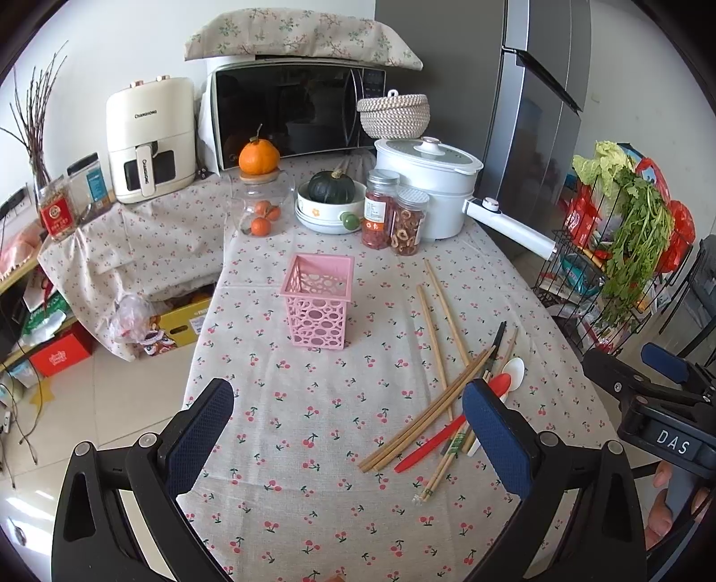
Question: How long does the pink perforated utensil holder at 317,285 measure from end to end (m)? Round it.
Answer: 0.12

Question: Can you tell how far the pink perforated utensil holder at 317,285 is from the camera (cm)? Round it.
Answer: 37

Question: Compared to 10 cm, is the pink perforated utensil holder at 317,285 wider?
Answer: no

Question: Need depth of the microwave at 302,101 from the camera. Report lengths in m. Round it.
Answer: 0.52

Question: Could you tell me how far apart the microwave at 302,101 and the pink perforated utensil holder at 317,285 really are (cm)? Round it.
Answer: 48

